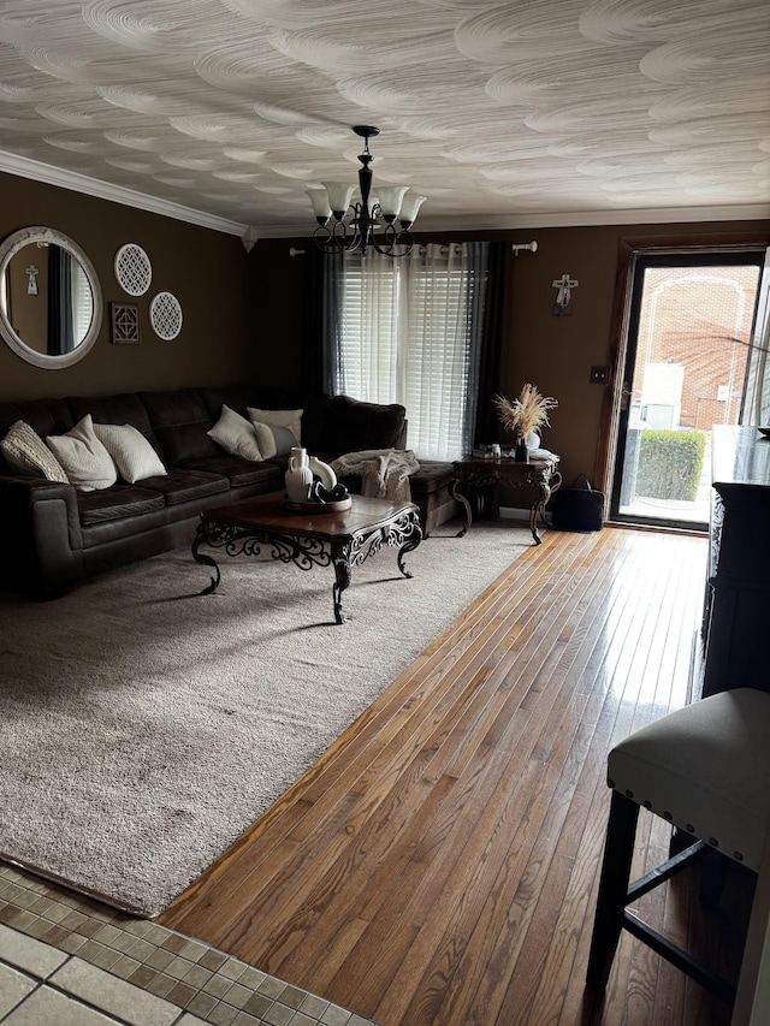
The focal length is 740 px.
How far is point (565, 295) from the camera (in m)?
6.020
